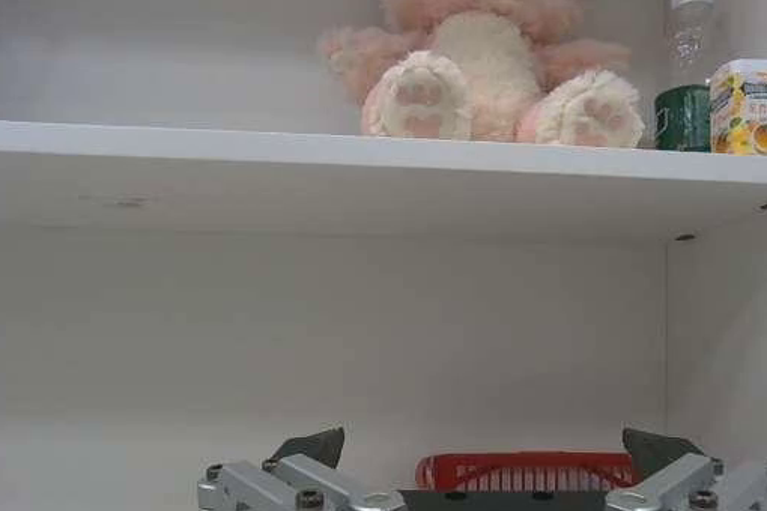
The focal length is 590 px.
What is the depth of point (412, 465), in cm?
56.8
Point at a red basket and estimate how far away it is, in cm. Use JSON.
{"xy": [531, 469], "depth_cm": 56.8}
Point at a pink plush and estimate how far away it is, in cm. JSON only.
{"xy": [491, 81], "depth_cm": 44.8}
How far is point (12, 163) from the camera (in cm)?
35.0
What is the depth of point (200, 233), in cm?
56.4
